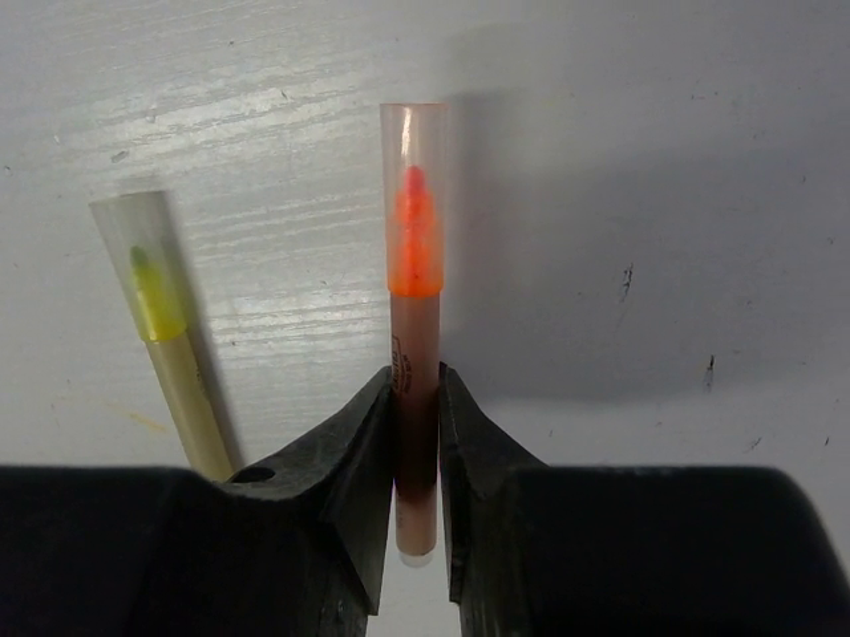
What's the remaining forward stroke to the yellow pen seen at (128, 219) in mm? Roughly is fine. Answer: approximately 24 mm
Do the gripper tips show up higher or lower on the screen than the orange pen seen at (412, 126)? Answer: lower
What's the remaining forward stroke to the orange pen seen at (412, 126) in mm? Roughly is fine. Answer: approximately 8 mm
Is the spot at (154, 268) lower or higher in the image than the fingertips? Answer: higher
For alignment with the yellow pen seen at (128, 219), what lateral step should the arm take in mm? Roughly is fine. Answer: 75 mm left
